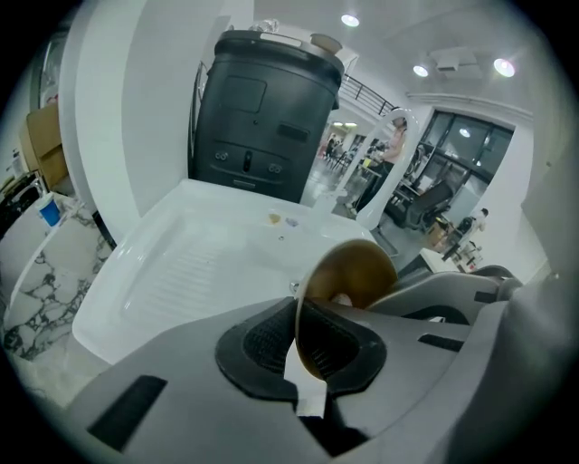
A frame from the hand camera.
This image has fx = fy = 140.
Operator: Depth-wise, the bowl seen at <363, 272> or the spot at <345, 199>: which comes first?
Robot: The bowl seen at <363, 272>.
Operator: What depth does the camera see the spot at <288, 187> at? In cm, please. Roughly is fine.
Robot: 62 cm.
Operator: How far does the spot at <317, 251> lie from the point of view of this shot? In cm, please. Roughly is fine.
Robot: 42 cm.
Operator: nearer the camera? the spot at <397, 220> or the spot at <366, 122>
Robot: The spot at <397, 220>.
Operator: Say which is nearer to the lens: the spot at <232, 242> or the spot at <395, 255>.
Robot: The spot at <232, 242>.
